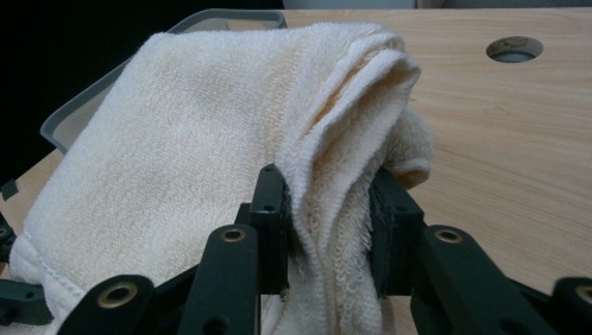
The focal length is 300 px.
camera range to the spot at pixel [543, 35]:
31 centimeters.
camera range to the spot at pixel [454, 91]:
30 centimeters.
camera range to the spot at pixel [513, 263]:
19 centimeters.
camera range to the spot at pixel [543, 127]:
25 centimeters.
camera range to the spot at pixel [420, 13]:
42 centimeters.
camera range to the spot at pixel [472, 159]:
25 centimeters.
